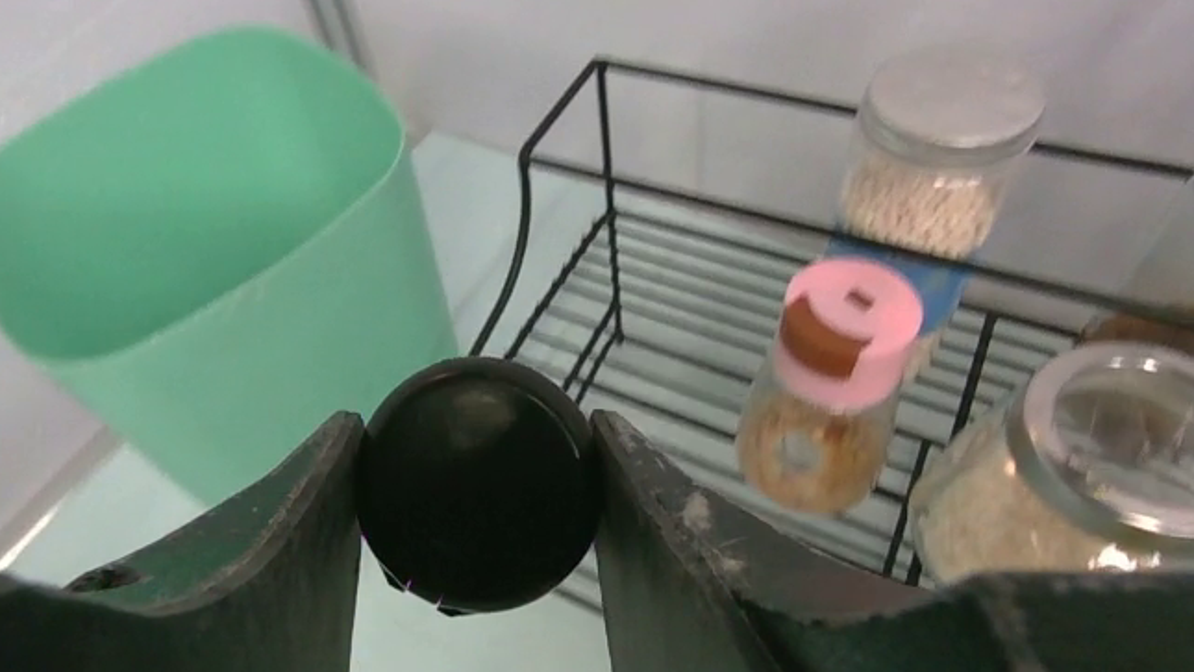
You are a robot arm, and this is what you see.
Does the pink-lidded jar near 817,428 have a width larger than 110mm?
A) No
B) Yes
A) No
Compare the pink-lidded jar near 817,428 with the rack near 646,330: which one is closer to the camera?
A) the pink-lidded jar
B) the rack
A) the pink-lidded jar
How far is the pink-lidded jar near 817,428 to the rack near 646,330?
A) 139mm
B) 547mm
C) 275mm
D) 70mm
C) 275mm
